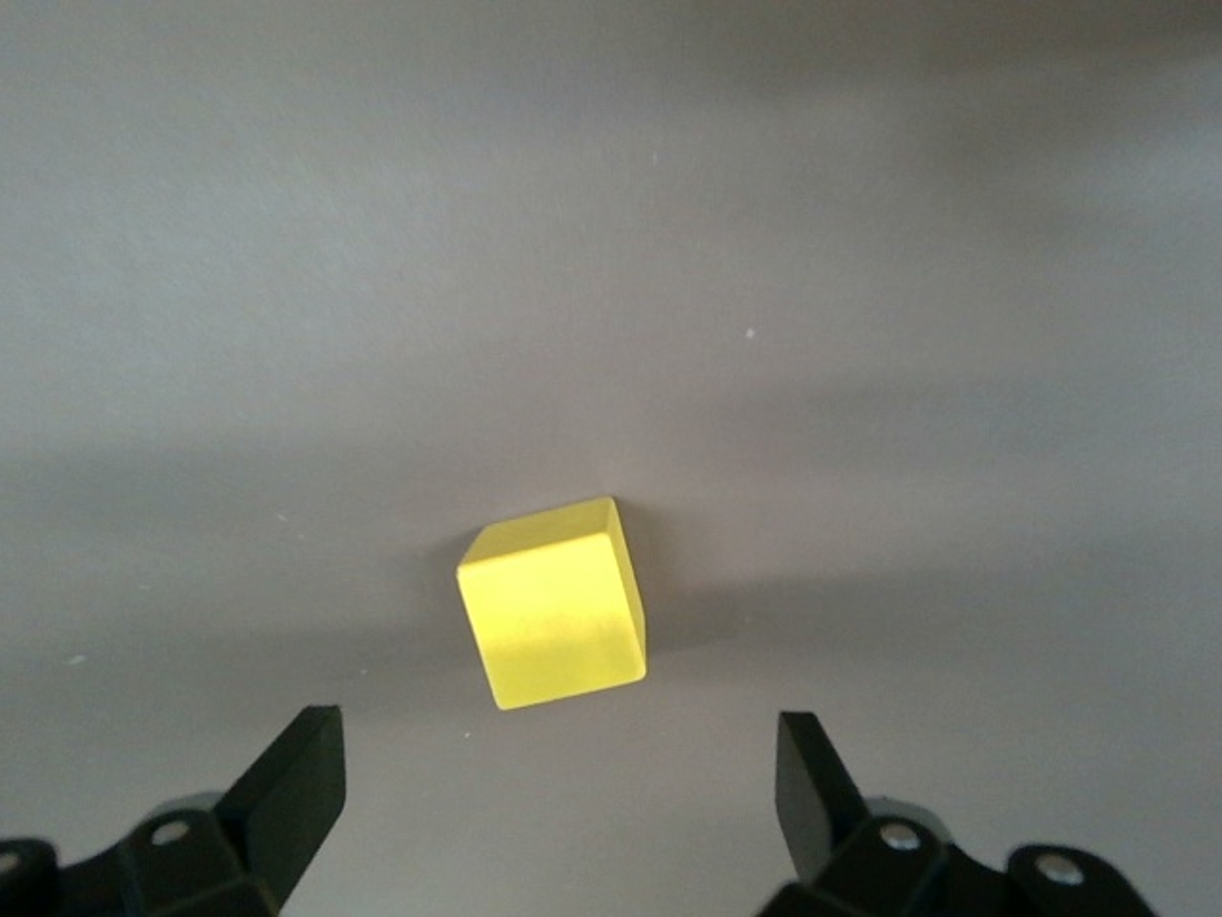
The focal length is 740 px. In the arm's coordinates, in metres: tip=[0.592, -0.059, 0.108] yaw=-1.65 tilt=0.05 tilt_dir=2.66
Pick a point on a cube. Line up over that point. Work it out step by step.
Cube: at (552, 604)
Where the gripper would land: (582, 624)
Error right in the image ≈ -0.010 m
Error up in the image ≈ 0.006 m
Image right, in the arm's axes = (cos(yaw), sin(yaw)) = (cos(-1.65), sin(-1.65)) = (-0.079, -0.997)
Image up, in the arm's axes = (-sin(yaw), cos(yaw)) = (0.997, -0.079)
Move = error right × image right + error up × image up = -0.010 × (-0.079, -0.997) + 0.006 × (0.997, -0.079) = (0.007, 0.009) m
New position = tip + move = (0.592, -0.059) + (0.007, 0.009) = (0.599, -0.050) m
Distance to move = √(0.007² + 0.009²) = 0.011 m
Lined up to begin with (within 0.02 m)? 0.011 < 0.02, so yes
